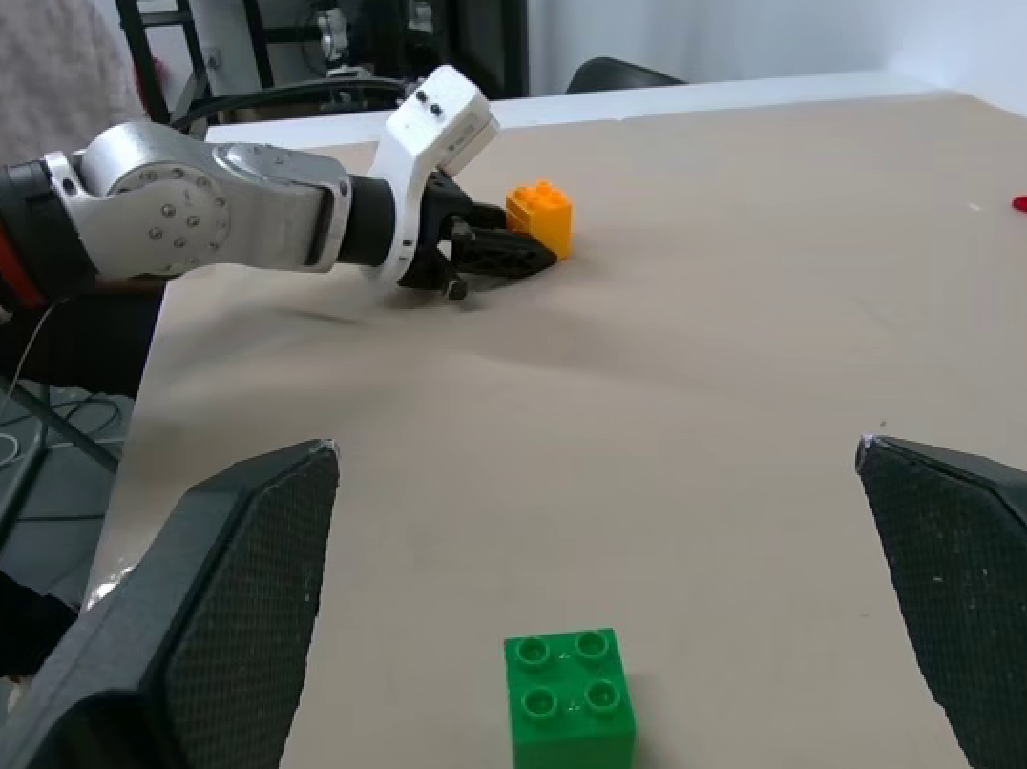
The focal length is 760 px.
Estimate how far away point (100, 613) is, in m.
0.06
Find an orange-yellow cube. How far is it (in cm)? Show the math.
Pixel: (541, 218)
Endpoints: (506, 219), (571, 219)
Apparent size = 571 - 506 = 65 px
Real size ~ 4.0 cm
Depth = focal length * real size / apparent size = 760 * 4.0 / 65 = 46.8 cm
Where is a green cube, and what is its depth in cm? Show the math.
Pixel: (571, 716)
Endpoints: (511, 726), (635, 717)
Apparent size = sqrt((635 - 511)**2 + (726 - 717)**2) = 124 px
Real size ~ 3.0 cm
Depth = focal length * real size / apparent size = 760 * 3.0 / 124 = 18.4 cm
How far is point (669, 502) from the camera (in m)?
0.29
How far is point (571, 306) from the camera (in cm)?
43.2
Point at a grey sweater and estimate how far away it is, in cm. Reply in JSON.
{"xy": [0, 62], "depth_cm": 92.4}
